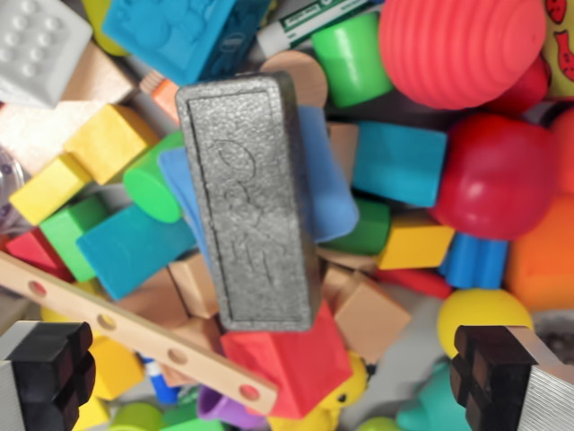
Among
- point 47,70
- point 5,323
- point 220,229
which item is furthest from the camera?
point 5,323

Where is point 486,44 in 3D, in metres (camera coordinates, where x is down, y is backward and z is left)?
(-0.079, -0.210, -0.088)

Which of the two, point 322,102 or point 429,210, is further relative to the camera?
point 429,210

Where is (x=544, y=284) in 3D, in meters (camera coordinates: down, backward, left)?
(0.044, -0.299, -0.164)

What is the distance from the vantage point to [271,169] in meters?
0.211

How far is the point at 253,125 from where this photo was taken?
0.672 ft

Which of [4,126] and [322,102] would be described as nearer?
[322,102]

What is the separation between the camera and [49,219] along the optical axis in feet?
0.918

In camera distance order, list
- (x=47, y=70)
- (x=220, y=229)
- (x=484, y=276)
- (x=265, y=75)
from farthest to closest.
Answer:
(x=484, y=276) → (x=47, y=70) → (x=220, y=229) → (x=265, y=75)

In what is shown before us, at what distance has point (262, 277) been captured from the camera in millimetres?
228

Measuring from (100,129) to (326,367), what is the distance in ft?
0.663

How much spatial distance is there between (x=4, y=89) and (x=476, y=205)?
269 millimetres

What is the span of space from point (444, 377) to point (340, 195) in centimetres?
18.4

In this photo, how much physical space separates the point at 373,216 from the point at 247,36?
0.131 metres

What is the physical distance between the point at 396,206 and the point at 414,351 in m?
0.124

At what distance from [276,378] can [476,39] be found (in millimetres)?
209

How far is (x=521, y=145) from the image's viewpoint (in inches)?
10.02

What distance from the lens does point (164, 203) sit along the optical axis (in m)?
0.272

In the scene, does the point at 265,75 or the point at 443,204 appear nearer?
the point at 265,75

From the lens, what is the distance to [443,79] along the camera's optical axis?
0.224 meters

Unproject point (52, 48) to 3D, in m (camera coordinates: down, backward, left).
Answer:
(-0.092, -0.251, 0.133)

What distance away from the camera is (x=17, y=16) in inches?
9.29

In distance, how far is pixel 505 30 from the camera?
0.208m
